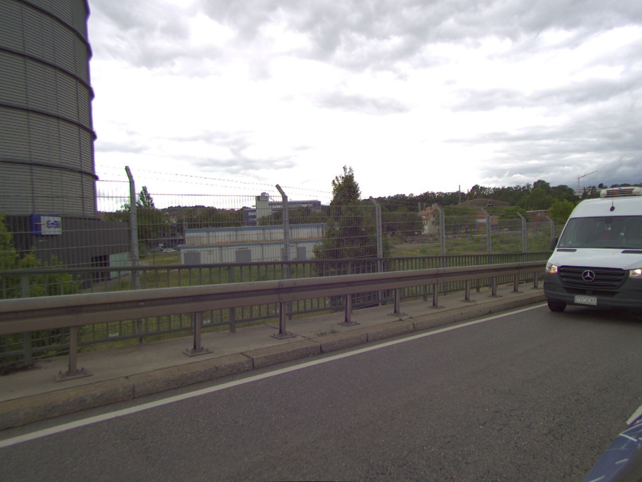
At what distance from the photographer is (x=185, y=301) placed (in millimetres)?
26114

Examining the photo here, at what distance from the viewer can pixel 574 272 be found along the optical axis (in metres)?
8.15

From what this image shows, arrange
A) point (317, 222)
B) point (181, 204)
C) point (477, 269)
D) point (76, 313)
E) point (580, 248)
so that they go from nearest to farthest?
1. point (181, 204)
2. point (317, 222)
3. point (580, 248)
4. point (477, 269)
5. point (76, 313)

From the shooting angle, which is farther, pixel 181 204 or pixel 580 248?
pixel 580 248

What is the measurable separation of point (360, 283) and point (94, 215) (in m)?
4.03

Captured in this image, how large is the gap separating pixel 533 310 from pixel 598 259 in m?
1.62

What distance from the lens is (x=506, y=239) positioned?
12.5 metres

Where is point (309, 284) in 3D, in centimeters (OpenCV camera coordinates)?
(-18, 64, 605)

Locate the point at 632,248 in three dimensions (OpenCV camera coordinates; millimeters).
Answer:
(6095, 139, 7938)

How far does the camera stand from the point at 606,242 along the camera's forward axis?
27.9 ft

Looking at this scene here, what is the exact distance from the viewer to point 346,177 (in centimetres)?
1163

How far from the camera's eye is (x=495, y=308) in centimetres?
871

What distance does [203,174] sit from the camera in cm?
608

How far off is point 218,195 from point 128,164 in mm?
1327

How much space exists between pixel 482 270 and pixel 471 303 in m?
1.19

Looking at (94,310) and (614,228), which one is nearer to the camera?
(614,228)

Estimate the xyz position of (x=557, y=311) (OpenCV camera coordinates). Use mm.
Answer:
(5108, 1455, 8758)

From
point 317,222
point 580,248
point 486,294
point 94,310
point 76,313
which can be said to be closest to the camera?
point 317,222

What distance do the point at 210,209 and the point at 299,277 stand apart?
181cm

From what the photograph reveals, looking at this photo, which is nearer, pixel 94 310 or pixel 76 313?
pixel 76 313

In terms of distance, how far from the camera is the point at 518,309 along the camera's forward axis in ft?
29.5

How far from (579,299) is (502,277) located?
4057 mm

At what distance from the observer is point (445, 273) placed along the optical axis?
852 cm
